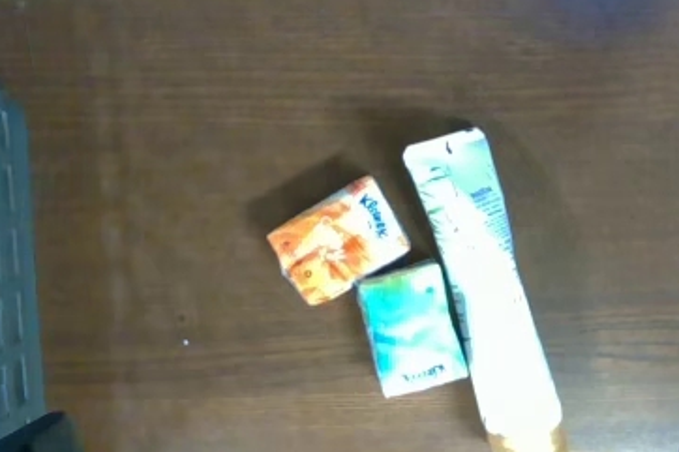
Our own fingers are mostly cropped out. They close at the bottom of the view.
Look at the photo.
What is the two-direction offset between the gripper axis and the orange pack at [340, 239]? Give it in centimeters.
Left: 2.8 cm, down: 9.8 cm.

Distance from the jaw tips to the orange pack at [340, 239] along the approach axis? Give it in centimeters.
Around 26.1 cm.

